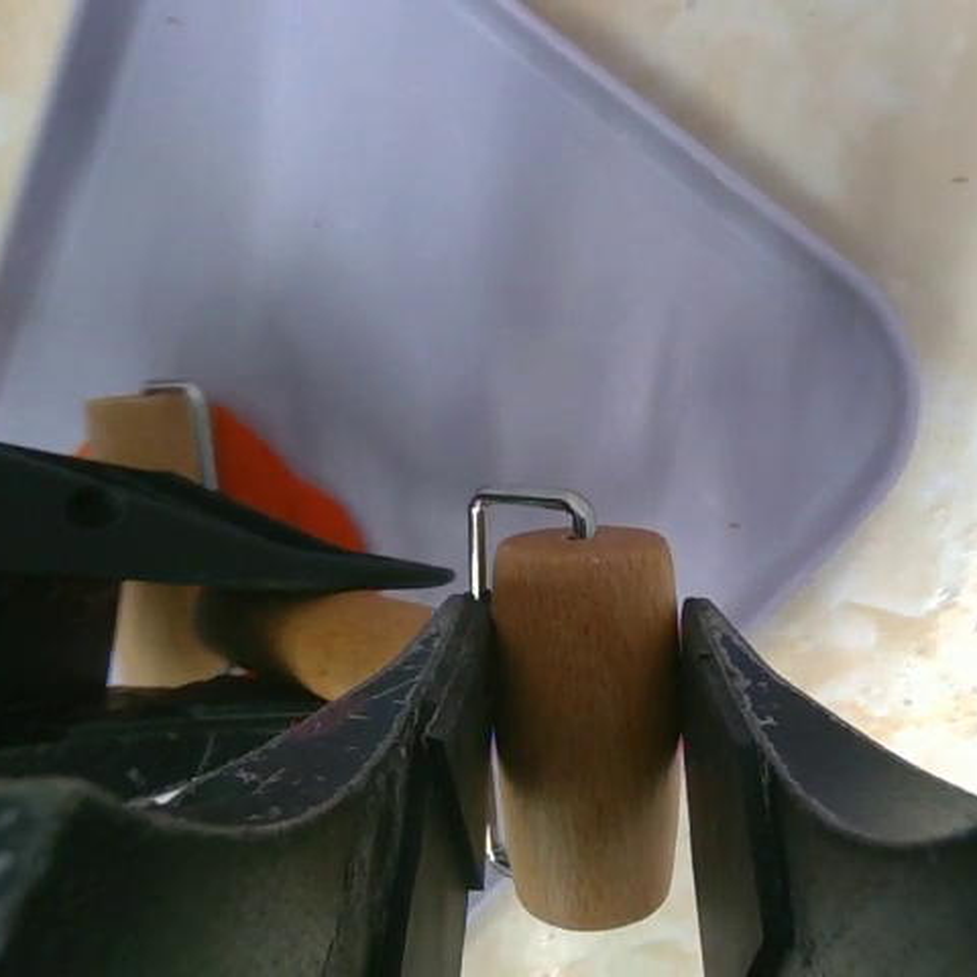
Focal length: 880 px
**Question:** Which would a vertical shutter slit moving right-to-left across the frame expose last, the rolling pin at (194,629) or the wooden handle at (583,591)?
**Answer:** the rolling pin

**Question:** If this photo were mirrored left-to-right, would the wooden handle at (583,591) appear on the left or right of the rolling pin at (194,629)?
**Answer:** left

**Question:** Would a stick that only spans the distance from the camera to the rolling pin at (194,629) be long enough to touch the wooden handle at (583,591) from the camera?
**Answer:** yes

